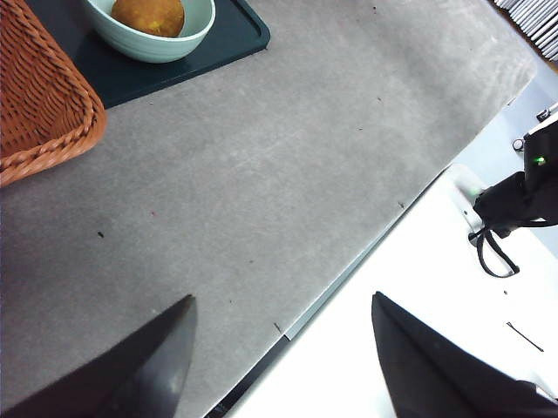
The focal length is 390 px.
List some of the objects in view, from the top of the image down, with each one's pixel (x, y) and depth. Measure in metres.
- light green bowl: [200, 17]; 0.391 m
- dark green tray: [237, 32]; 0.467 m
- brown wicker basket: [50, 114]; 0.297 m

